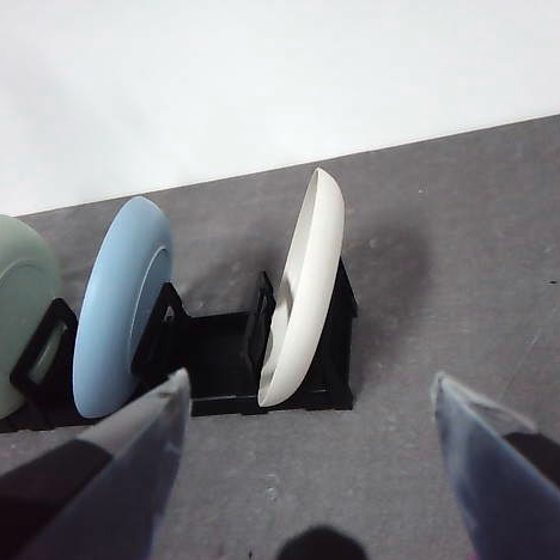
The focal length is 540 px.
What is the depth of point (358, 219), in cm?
64.5
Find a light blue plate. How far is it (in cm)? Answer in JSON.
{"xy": [132, 266], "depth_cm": 41.7}
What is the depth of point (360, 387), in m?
0.478
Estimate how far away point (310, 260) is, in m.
0.358
